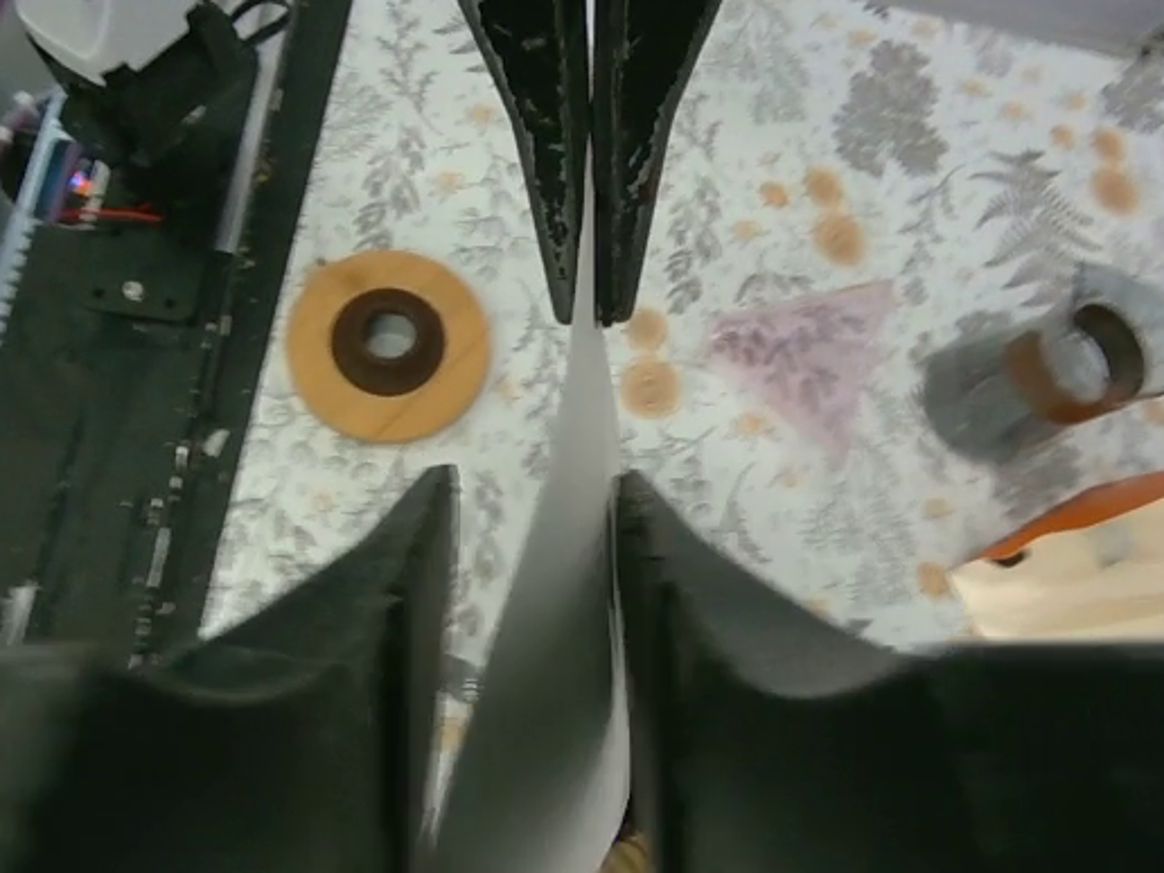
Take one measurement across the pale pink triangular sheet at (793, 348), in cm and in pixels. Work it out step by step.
Real size ≈ 10.5 cm
Endpoints: (719, 322), (868, 374)
Size in pixels = √((868 - 719)² + (374 - 322)²) = 158 px
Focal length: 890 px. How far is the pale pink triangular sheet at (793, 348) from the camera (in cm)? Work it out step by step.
Distance = focal length × real size / size in pixels = 890 × 10.5 / 158 = 59.1 cm
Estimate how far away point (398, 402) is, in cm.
51.4
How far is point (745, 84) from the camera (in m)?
0.64
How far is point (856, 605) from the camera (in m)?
0.53
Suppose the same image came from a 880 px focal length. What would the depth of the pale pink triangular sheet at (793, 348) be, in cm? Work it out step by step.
Distance = focal length × real size / size in pixels = 880 × 10.5 / 158 = 58.5 cm
